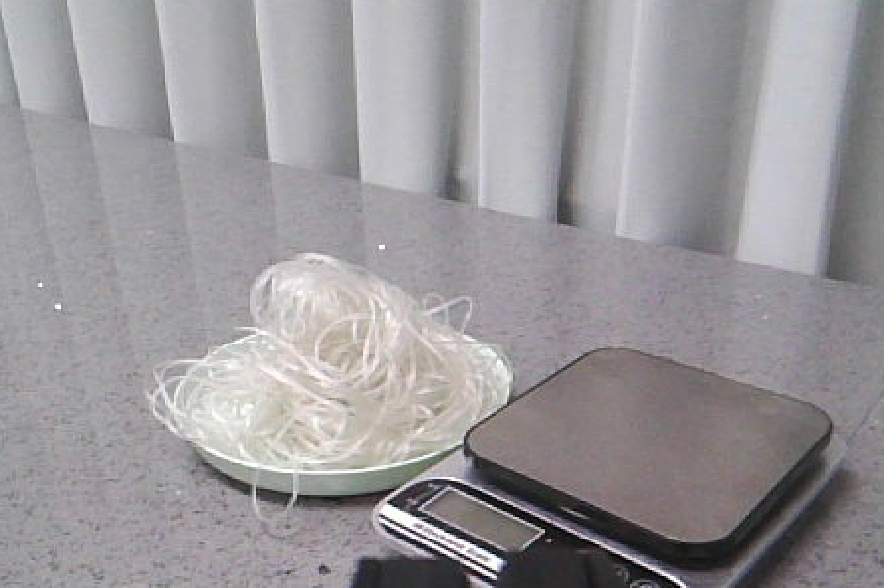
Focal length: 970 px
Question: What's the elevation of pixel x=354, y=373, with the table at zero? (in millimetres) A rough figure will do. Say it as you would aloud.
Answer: Fifty-five millimetres.

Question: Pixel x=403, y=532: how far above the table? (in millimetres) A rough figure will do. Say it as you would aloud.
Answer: Twenty-one millimetres.

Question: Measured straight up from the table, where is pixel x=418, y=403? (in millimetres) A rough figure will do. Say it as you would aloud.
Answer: Thirty-six millimetres.

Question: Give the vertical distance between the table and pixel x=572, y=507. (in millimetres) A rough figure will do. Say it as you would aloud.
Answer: Thirty-one millimetres.

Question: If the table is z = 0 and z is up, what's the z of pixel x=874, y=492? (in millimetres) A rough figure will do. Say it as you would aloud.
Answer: Zero millimetres.

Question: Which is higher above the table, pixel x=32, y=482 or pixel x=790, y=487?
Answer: Pixel x=790, y=487.

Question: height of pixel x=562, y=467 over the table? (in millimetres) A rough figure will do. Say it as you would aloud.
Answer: Thirty-six millimetres.

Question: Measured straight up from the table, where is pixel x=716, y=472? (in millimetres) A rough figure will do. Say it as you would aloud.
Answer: Thirty-seven millimetres.

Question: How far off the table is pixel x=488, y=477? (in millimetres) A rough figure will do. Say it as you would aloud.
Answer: Twenty-five millimetres.

